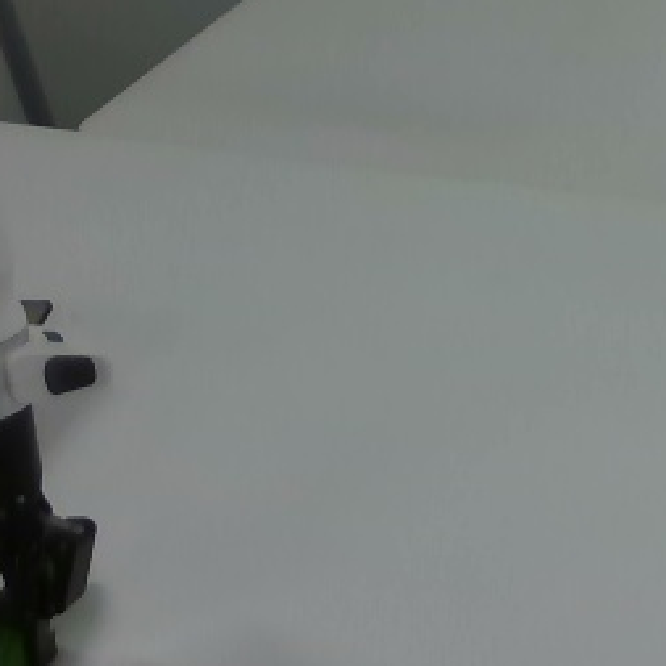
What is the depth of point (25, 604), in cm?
101.6
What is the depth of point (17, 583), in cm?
100.6
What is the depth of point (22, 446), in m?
0.989
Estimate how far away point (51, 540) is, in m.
1.002
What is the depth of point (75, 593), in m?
1.023
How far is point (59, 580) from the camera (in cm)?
100.1
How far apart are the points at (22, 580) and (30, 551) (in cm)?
1.9
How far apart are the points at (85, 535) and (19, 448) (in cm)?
7.0
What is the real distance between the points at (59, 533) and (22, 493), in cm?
3.4
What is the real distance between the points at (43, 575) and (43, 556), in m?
0.012
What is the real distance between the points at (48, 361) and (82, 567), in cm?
13.9
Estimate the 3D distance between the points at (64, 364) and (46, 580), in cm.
15.2
